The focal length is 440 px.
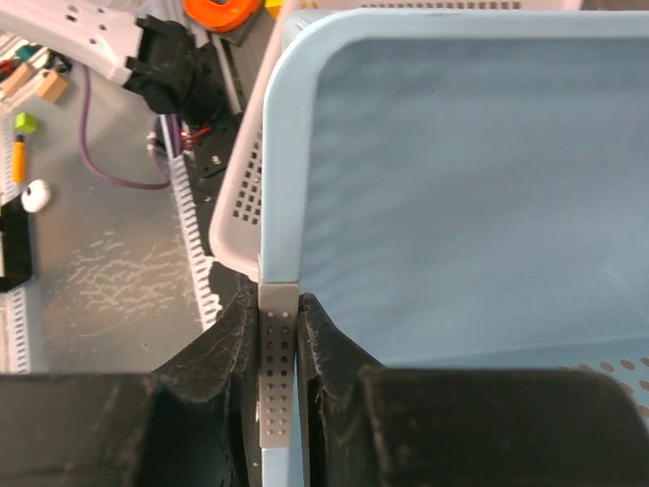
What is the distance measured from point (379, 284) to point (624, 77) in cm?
13.1

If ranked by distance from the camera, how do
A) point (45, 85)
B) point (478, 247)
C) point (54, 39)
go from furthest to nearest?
point (45, 85)
point (54, 39)
point (478, 247)

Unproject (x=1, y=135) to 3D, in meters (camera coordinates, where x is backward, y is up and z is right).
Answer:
(-0.798, 0.211, -0.628)

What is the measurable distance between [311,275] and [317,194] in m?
0.043

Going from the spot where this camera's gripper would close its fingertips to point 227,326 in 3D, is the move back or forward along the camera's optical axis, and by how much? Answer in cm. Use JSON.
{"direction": "back", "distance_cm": 4.2}

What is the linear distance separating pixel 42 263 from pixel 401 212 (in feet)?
2.270

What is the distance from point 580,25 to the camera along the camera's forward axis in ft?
0.349

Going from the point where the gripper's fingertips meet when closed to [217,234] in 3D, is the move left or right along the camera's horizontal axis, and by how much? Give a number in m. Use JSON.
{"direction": "left", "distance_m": 0.090}

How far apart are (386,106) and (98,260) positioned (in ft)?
1.946

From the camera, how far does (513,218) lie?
0.219m

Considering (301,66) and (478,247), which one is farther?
(478,247)

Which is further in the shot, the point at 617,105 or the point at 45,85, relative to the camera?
the point at 45,85

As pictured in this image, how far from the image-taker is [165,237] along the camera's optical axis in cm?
58.6

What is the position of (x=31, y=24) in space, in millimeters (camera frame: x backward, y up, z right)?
(-405, 214, -286)

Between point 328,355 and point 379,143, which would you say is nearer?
point 328,355

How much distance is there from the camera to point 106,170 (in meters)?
0.660

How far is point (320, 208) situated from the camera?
0.180 m

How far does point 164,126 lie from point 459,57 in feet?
1.823

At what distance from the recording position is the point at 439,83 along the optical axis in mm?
166

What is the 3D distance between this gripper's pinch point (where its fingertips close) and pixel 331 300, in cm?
7.3

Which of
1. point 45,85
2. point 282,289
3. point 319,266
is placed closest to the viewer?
point 282,289

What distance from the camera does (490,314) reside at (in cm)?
25.6

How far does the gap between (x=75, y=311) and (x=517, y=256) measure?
24.58 inches

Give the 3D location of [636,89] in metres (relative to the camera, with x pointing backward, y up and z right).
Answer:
(-0.187, 0.062, 0.125)

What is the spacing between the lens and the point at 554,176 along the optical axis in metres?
0.209

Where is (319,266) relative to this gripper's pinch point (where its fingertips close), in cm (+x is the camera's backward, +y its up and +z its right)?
(-5.3, 0.9, 1.3)

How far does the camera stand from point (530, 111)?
0.606 ft
